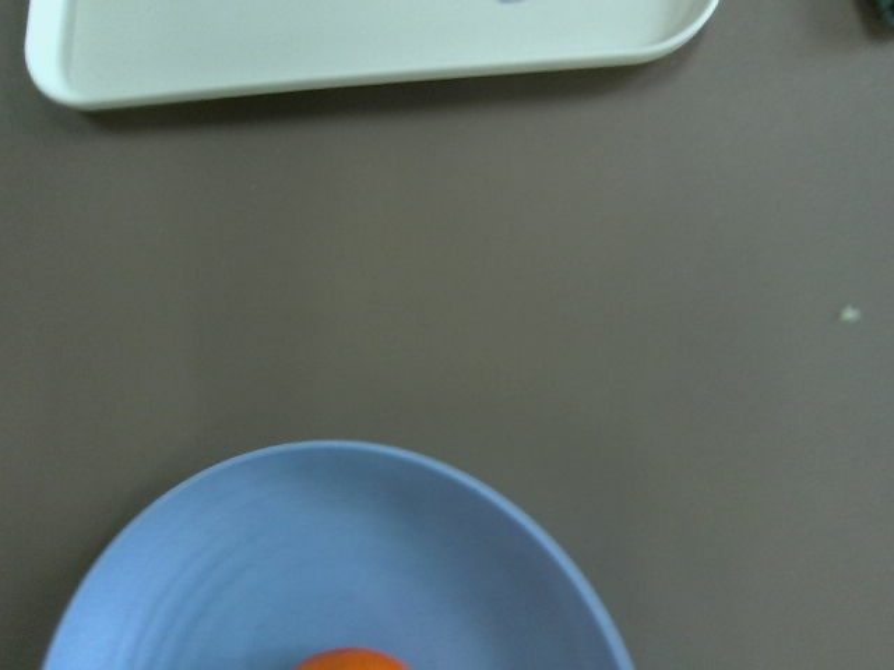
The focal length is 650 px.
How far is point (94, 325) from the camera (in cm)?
28.5
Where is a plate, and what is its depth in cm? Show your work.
Location: (94, 52)
Opposite edges: (25, 54), (665, 54)
Size in the image = 665 - 25 = 640 px
True size ≈ 28.5 cm
Distance from the camera = focal length * true size / size in the image = 650 * 28.5 / 640 = 28.9 cm
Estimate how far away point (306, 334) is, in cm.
26.8
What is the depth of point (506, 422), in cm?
24.9
